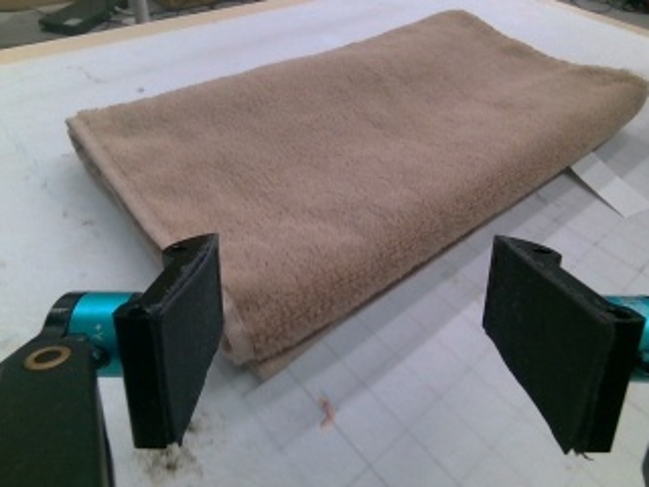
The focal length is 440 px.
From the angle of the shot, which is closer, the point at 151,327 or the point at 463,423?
the point at 151,327

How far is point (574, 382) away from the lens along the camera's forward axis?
75 mm

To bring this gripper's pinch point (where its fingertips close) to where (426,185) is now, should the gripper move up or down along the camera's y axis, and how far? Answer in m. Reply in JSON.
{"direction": "up", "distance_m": 0.035}

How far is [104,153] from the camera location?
8.53 inches

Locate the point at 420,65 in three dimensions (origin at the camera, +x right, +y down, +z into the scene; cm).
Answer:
(6.9, -12.7, 31.6)

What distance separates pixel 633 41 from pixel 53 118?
568 mm

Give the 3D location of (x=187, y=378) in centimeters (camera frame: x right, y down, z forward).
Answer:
(-2.5, 2.4, 7.9)

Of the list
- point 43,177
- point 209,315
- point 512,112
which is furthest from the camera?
point 512,112

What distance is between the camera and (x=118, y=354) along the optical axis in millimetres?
74

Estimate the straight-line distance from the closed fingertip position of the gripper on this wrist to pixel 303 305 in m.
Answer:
0.053

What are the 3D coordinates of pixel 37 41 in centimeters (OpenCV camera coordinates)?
(-119.9, -84.3, 179.2)

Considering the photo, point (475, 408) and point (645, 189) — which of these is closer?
point (475, 408)

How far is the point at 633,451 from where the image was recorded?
0.537 feet

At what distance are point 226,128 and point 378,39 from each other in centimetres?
17.4

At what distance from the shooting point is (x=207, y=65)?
0.359 m

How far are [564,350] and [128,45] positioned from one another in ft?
1.354

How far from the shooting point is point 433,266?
220mm

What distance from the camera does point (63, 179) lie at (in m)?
0.242

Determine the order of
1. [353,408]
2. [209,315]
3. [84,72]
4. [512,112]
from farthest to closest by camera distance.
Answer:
1. [84,72]
2. [512,112]
3. [353,408]
4. [209,315]

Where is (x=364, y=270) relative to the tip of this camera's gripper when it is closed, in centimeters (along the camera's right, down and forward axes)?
(0.9, 0.4, 6.4)

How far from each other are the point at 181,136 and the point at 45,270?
9.5 centimetres

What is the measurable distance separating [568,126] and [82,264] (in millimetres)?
280

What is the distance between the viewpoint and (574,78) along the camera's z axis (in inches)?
12.82

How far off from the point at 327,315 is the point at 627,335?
0.371 ft

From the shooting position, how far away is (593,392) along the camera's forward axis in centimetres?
7.1

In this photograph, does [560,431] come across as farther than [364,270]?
No

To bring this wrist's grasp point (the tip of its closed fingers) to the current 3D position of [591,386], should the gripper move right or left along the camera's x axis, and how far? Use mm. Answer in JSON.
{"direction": "right", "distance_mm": 36}
